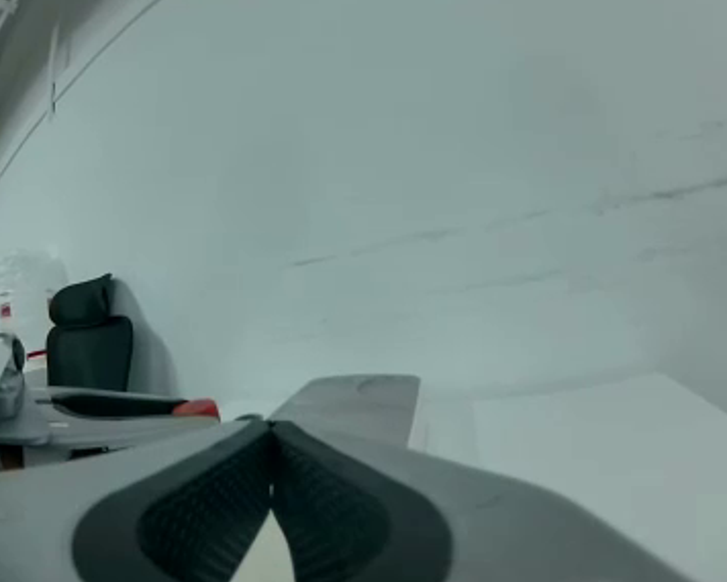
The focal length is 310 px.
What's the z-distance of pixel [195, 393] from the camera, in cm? Looks like 76.7 centimetres.
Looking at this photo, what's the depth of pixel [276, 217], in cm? Roughly 65.7 centimetres.
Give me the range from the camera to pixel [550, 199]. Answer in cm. I'd estimate 53.4 centimetres.
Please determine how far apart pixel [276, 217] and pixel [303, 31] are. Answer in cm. The distance is about 47.2 centimetres.
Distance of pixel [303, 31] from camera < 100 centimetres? yes
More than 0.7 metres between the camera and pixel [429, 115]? no
